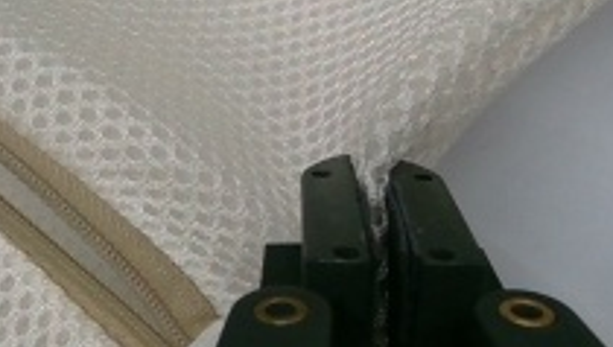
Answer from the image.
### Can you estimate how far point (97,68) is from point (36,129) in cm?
Looks like 2 centimetres.

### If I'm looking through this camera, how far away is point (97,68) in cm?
It's roughly 12 centimetres from the lens.

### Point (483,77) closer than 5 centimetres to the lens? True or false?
False

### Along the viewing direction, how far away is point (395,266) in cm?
Its depth is about 8 centimetres.

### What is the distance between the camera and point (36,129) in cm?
Close to 11 centimetres.

